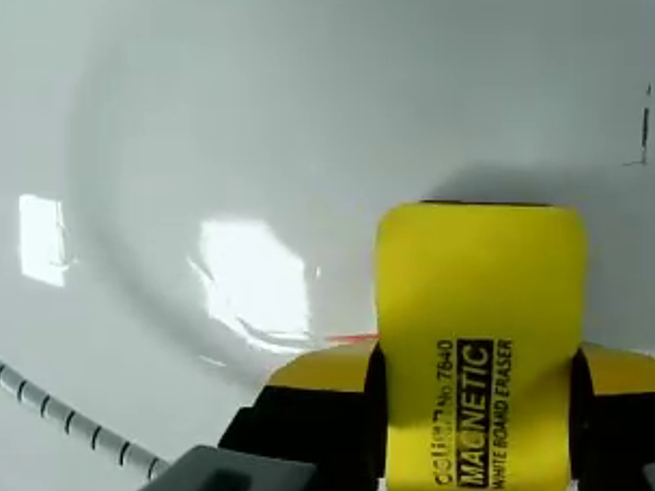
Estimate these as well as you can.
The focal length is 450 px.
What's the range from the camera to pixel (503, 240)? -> ~92 mm
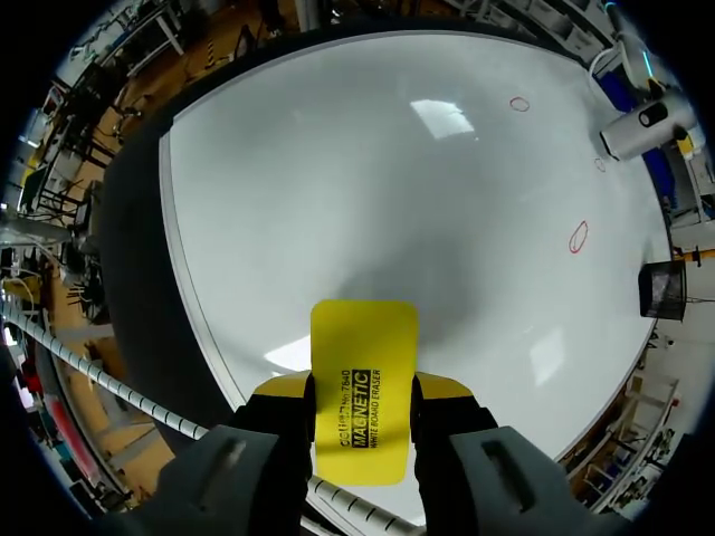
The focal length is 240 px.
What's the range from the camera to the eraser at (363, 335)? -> ~97 mm
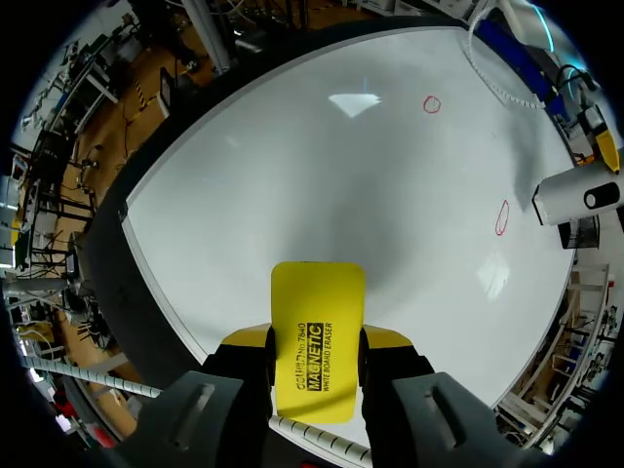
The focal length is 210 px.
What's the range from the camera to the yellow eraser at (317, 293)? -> ~94 mm
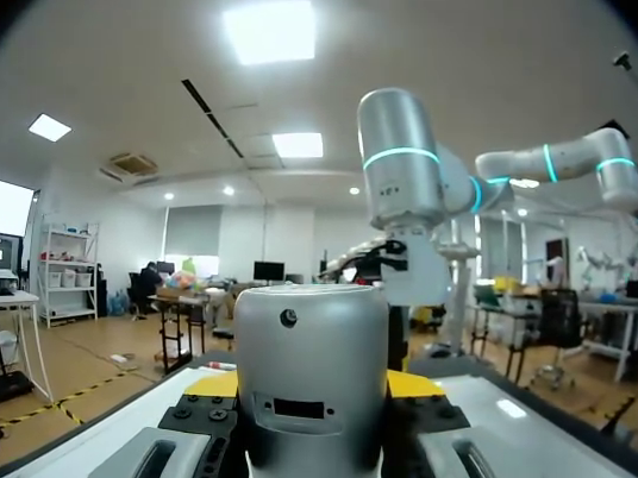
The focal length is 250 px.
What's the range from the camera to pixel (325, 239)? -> ~4822 mm
